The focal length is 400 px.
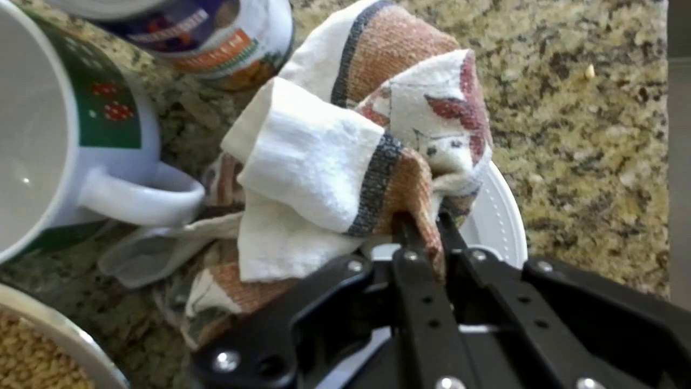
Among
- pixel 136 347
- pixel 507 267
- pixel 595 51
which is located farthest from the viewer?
pixel 136 347

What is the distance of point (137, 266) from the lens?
9.02 inches

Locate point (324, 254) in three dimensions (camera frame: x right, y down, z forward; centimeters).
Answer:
(-0.9, 2.3, 15.0)

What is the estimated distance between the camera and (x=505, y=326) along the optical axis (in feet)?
0.305

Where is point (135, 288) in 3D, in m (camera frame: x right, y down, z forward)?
(-0.132, 0.058, 0.246)

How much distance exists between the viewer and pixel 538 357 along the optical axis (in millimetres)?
77

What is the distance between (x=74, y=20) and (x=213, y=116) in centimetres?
10.6

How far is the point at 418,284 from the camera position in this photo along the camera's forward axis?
0.344 ft

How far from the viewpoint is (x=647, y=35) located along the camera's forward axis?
0.221 meters

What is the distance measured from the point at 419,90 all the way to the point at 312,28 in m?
0.115

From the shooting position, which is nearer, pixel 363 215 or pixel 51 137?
pixel 363 215

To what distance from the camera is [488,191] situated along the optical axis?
211 mm

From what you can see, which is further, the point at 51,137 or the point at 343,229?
the point at 51,137

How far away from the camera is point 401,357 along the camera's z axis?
0.284ft

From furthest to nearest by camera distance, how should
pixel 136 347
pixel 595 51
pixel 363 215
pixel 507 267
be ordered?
pixel 136 347 → pixel 595 51 → pixel 363 215 → pixel 507 267

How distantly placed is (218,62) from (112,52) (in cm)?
10.7

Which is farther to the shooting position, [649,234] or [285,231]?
[649,234]

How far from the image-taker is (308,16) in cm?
23.3

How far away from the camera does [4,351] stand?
23.6 cm

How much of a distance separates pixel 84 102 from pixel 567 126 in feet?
0.789

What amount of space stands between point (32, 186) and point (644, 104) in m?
0.356

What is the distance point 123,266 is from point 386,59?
0.189 m

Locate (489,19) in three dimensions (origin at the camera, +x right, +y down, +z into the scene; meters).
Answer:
(0.081, -0.100, 0.226)
